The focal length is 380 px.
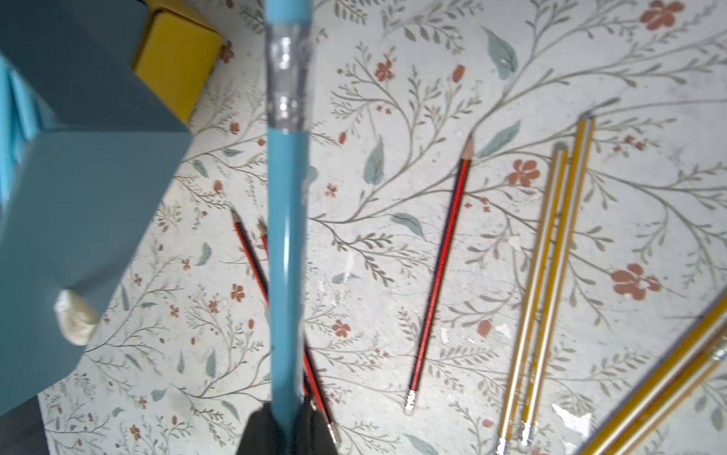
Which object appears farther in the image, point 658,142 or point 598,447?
point 598,447

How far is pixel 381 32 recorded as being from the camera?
0.856ft

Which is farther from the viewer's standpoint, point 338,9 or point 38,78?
point 338,9

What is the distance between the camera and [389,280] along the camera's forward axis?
0.284 meters

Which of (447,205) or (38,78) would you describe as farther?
(447,205)

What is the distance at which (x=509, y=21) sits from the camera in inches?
9.29

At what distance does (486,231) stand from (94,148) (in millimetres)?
220

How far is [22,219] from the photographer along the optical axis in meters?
0.109

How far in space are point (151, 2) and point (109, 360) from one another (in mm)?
400

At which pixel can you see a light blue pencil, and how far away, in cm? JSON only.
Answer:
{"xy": [286, 233], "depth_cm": 7.1}

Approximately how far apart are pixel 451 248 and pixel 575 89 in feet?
0.351

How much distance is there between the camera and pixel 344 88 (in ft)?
0.906

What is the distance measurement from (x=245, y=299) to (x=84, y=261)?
193 mm

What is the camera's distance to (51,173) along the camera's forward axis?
0.106 metres

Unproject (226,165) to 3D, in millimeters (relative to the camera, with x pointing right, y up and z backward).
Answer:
(-125, 53, -325)

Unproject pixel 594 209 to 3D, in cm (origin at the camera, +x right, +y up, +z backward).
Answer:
(12.3, 1.0, -23.7)

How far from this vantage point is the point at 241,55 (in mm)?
303

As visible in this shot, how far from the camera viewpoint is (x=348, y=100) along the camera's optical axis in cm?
27.6
